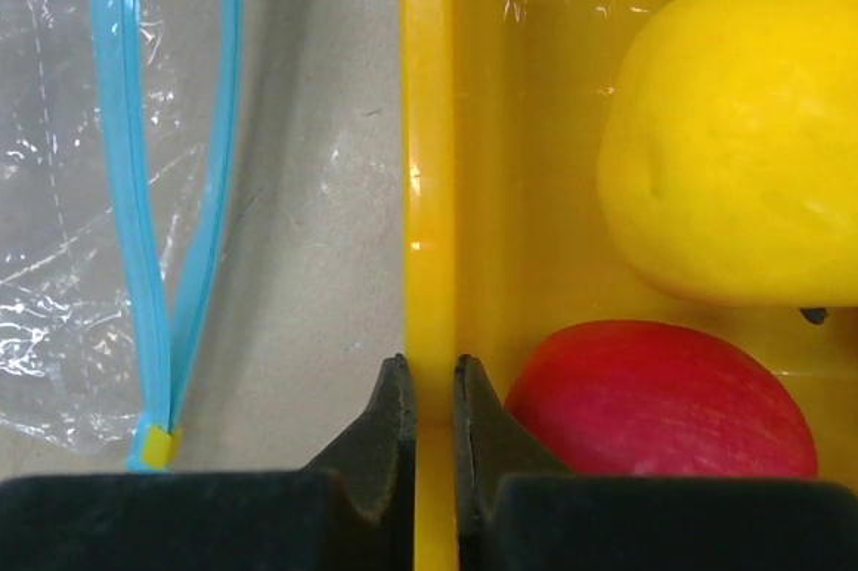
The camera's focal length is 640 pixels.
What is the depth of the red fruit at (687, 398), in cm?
13.7
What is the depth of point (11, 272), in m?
0.245
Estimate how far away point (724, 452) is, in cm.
12.4
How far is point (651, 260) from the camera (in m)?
0.131
